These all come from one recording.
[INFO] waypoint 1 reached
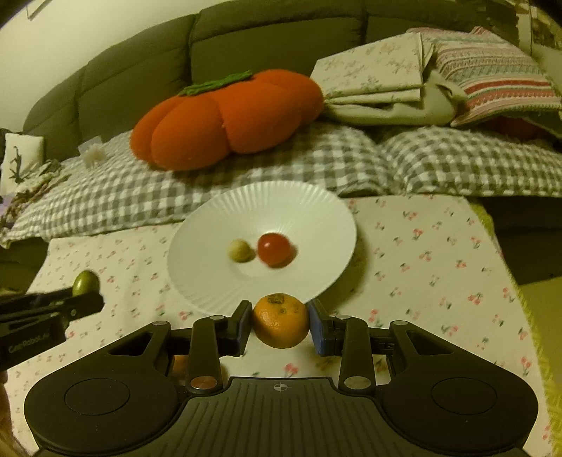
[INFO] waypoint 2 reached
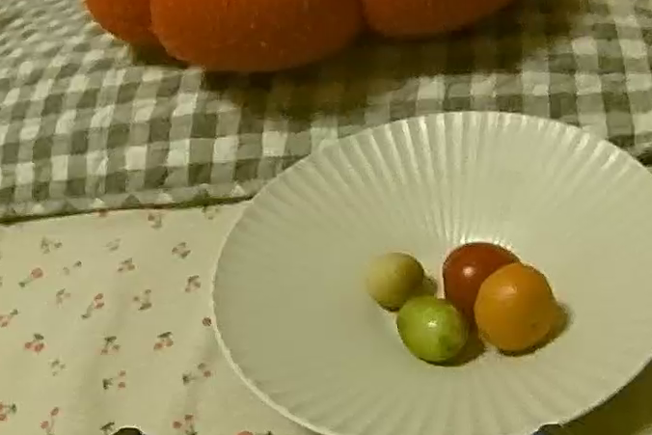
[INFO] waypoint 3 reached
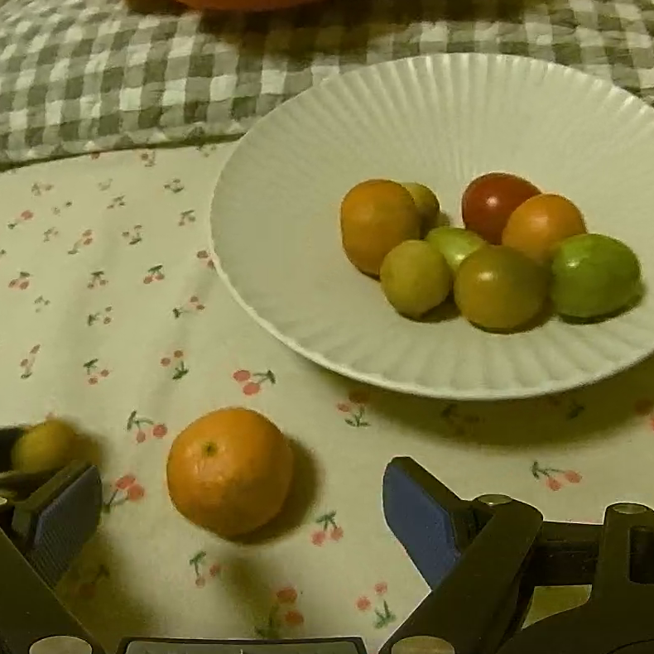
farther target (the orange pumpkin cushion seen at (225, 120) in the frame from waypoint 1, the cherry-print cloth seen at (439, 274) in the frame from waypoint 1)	the orange pumpkin cushion
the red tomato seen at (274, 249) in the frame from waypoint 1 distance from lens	11 inches
